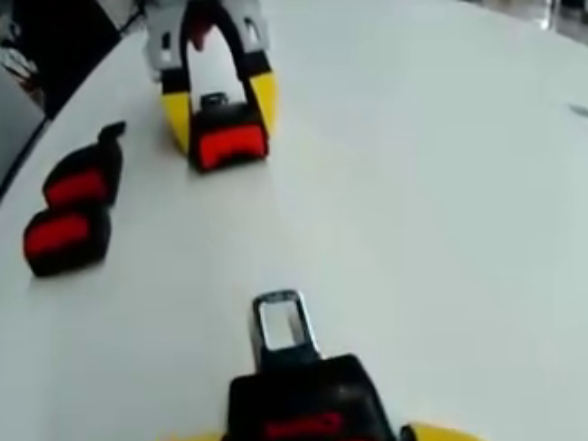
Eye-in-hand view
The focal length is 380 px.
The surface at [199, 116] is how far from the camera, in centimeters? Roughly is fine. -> About 27 centimeters.
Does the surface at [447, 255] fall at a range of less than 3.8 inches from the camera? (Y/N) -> N.
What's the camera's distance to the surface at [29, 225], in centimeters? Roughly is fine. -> About 18 centimeters.
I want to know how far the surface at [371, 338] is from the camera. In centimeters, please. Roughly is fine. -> About 15 centimeters.
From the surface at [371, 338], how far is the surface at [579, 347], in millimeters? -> About 99 millimeters.
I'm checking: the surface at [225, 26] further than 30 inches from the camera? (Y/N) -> N.
